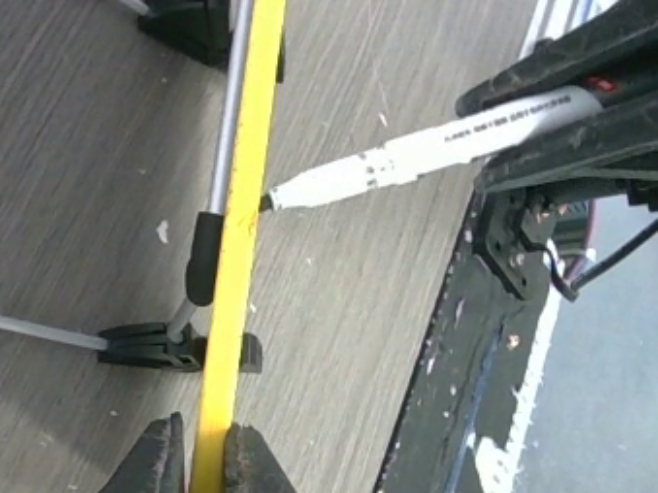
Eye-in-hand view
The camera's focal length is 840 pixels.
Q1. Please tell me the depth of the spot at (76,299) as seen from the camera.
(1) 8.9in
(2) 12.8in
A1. 2

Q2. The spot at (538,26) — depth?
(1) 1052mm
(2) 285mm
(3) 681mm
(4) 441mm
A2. 3

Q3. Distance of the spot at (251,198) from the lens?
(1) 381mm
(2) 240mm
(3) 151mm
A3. 3

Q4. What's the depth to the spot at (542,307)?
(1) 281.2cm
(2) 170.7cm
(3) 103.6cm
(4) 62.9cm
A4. 4

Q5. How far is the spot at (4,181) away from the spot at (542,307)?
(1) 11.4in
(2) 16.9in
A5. 2

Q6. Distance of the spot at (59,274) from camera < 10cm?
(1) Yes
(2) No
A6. 2

